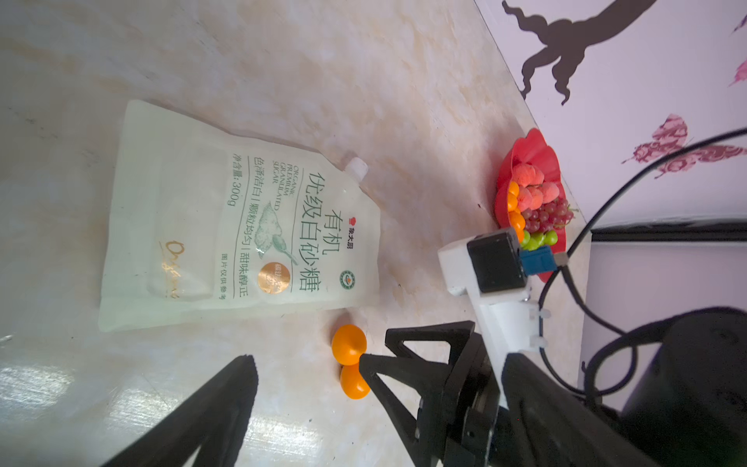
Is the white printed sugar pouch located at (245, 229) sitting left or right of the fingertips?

left

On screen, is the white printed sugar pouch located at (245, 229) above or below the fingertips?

above

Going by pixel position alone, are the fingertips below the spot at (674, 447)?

no

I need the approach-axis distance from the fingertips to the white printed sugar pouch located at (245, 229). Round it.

roughly 12 centimeters

